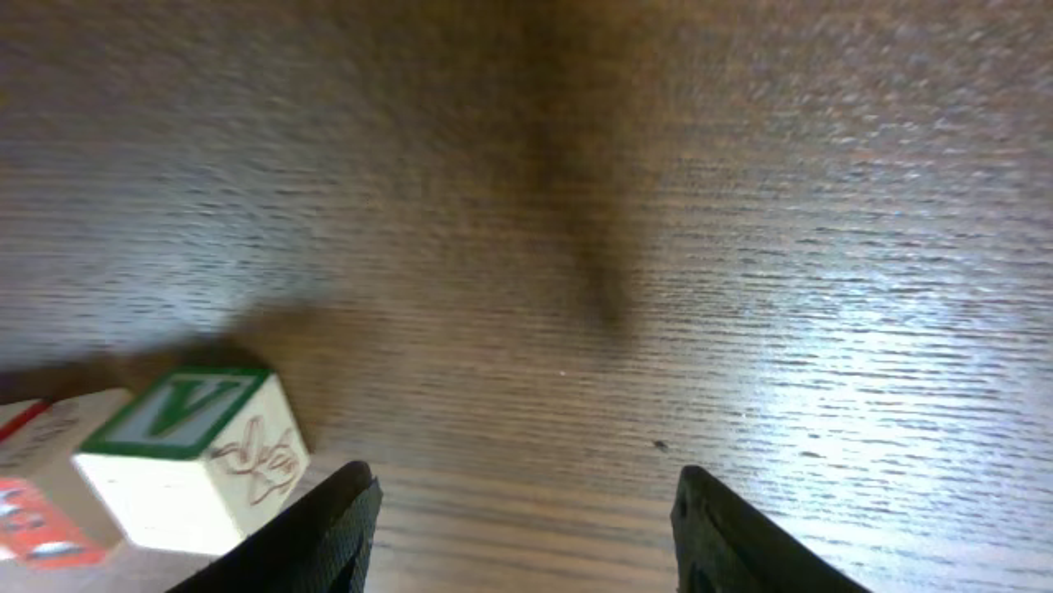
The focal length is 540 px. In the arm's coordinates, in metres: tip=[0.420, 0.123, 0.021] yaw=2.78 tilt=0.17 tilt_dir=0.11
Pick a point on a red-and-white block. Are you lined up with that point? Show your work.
Red-and-white block: pixel (60, 532)
Going straight down, the gripper lands at: (540, 394)
Gap right in the picture ≈ -0.110 m
Gap up in the picture ≈ -0.033 m
Picture right, in the arm's axes = (cos(yaw), sin(yaw)) = (cos(2.78), sin(2.78)) = (-0.935, 0.354)
Picture up, in the arm's axes = (-sin(yaw), cos(yaw)) = (-0.354, -0.935)
Move = gap right × picture right + gap up × picture up = -0.110 × (-0.935, 0.354) + (-0.033) × (-0.354, -0.935) = (0.115, -0.008) m
Goal = tip + move = (0.420, 0.123) + (0.115, -0.008) = (0.535, 0.115) m
Distance to move = √(0.115² + (-0.008)²) = 0.115 m
Lined up (within 0.02 m)? 0.115 ≥ 0.02, so no
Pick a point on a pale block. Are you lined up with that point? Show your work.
Pale block: pixel (191, 463)
Going straight down, the gripper lands at: (540, 394)
Gap right in the picture ≈ -0.065 m
Gap up in the picture ≈ -0.003 m
Picture right, in the arm's axes = (cos(yaw), sin(yaw)) = (cos(2.78), sin(2.78)) = (-0.935, 0.354)
Picture up, in the arm's axes = (-sin(yaw), cos(yaw)) = (-0.354, -0.935)
Move = gap right × picture right + gap up × picture up = -0.065 × (-0.935, 0.354) + (-0.003) × (-0.354, -0.935) = (0.062, -0.020) m
Goal = tip + move = (0.420, 0.123) + (0.062, -0.020) = (0.482, 0.103) m
Distance to move = √(0.062² + (-0.020)²) = 0.065 m
Lined up (within 0.02 m)? 0.065 ≥ 0.02, so no
